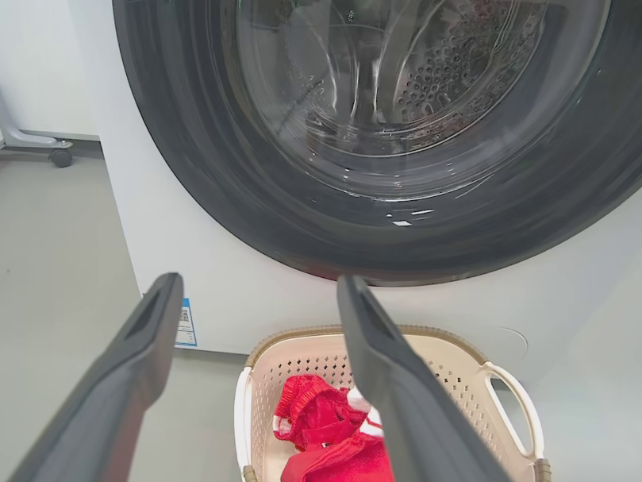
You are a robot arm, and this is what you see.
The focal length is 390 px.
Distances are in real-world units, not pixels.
Measured point to point, pixel (401, 59) and pixel (551, 333) are 14.7 in apart.
Measured point to point, pixel (24, 390) and pixel (221, 296) are 12.3 in apart.
Measured point to point, pixel (153, 9) and pixel (337, 463) are 16.1 in apart.
Pixel (401, 59) sits 14.1 in from the camera.
Of pixel (551, 333) and pixel (337, 463), the one nearer the lens is pixel (337, 463).
The z-distance from the camera to pixel (153, 9) is 10.6 in.
The z-distance from the camera to pixel (24, 390) is 19.2 in.
The distance from the camera to pixel (221, 296) comes out to 19.1 in.
